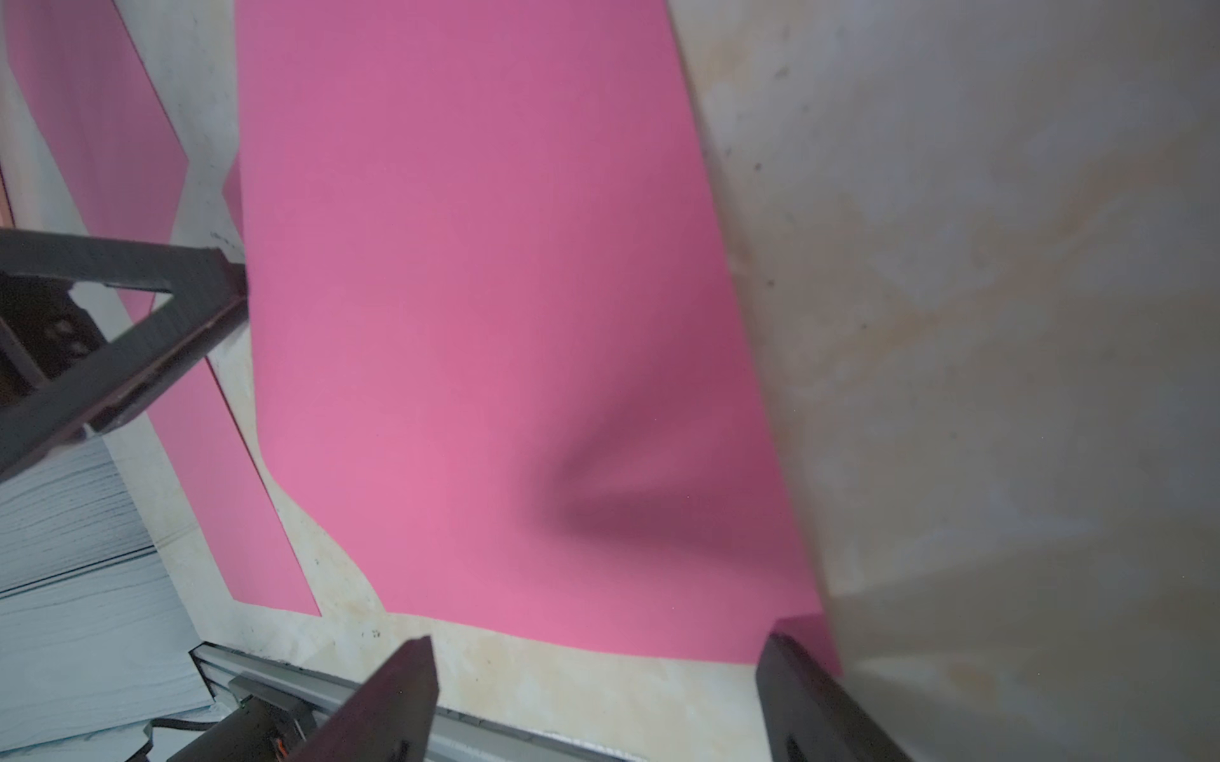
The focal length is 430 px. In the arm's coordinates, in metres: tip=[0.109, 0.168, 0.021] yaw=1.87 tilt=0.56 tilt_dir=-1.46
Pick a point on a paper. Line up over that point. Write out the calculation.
Paper: pixel (515, 432)
Spot straight below the gripper: (630, 605)
Offset right in the image ≈ -0.033 m
Offset up in the image ≈ 0.036 m
Image right, in the arm's axes = (cos(yaw), sin(yaw)) = (cos(1.87), sin(1.87)) = (-0.295, 0.956)
Image up, in the arm's axes = (-sin(yaw), cos(yaw)) = (-0.956, -0.295)
Move = offset right × image right + offset up × image up = -0.033 × (-0.295, 0.956) + 0.036 × (-0.956, -0.295) = (-0.025, -0.042) m
Goal = tip + move = (0.109, 0.168) + (-0.025, -0.042) = (0.084, 0.126) m
Distance to move = √((-0.025)² + (-0.042)²) = 0.049 m
Lined up already (within 0.02 m)? 0.049 ≥ 0.02, so no
